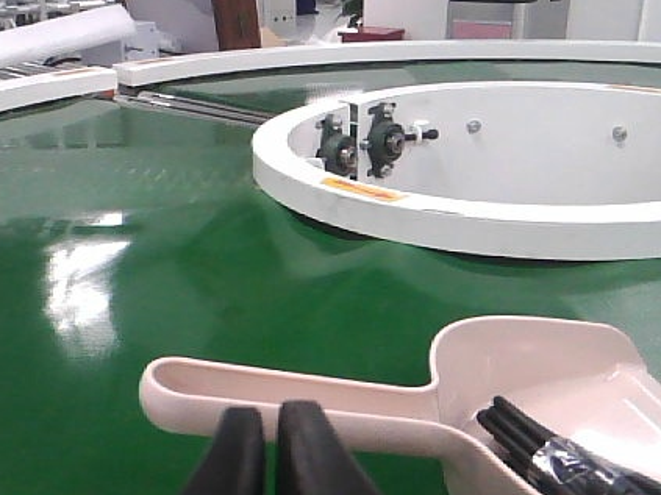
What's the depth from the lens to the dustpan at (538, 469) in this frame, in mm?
Its depth is about 349 millimeters.
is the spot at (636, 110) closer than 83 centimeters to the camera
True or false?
false
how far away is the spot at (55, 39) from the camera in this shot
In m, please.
It's roughly 1.703 meters from the lens.
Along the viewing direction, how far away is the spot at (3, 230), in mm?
Close to 685 millimeters.
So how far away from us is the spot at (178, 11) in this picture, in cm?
206.3 centimeters.
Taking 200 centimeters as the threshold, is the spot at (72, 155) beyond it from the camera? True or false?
false
